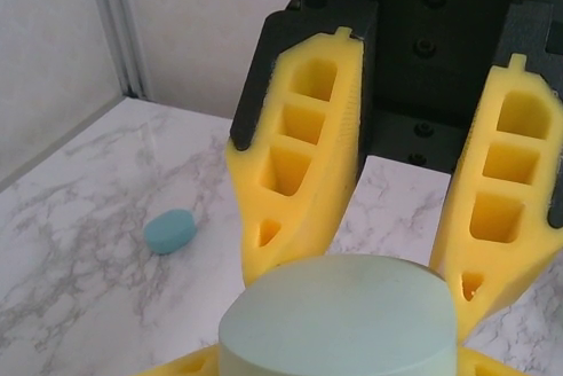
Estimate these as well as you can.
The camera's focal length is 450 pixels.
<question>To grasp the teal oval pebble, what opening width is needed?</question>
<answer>0.057 m</answer>
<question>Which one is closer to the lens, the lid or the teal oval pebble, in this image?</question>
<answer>the lid</answer>
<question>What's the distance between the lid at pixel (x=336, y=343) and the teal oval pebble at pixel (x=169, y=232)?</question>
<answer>0.475 m</answer>
